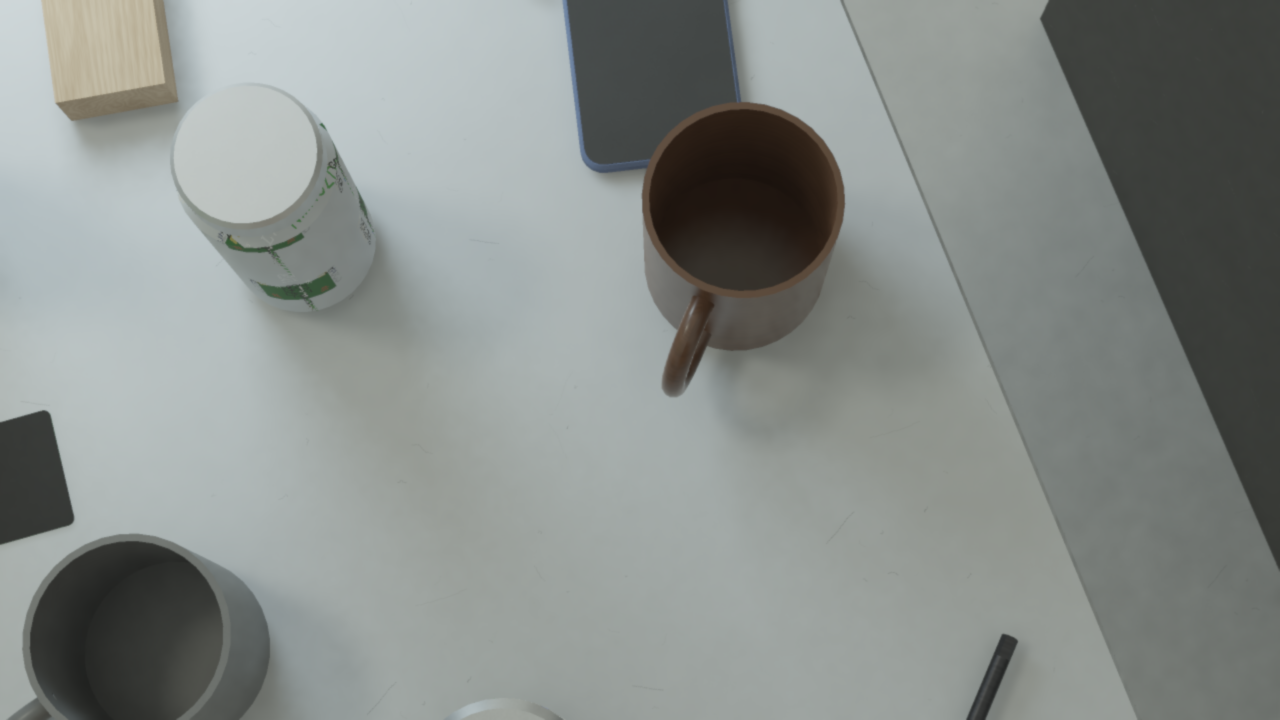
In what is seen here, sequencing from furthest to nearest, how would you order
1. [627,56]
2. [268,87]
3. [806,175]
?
[627,56] > [806,175] > [268,87]

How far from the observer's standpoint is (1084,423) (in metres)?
1.777

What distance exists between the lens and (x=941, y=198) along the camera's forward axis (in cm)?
181.9

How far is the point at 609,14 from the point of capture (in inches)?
37.53

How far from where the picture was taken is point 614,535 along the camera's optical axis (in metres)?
0.913

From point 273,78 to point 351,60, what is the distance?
37 mm

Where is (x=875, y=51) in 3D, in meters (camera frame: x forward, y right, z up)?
(1.847, 0.210, 0.276)

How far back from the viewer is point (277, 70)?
0.959 metres

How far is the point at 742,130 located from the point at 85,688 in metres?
0.369

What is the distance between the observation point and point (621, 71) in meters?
0.948

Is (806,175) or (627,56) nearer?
(806,175)

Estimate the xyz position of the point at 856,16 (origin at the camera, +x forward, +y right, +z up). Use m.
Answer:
(1.853, 0.194, 0.308)

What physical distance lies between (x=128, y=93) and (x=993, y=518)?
0.432 metres

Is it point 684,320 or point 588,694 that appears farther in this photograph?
point 588,694

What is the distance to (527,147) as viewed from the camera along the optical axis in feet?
3.115

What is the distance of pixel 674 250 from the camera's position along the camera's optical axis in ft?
3.067

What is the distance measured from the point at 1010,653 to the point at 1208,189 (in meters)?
0.798

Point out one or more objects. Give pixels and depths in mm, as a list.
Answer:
- mug (737, 230): 936 mm
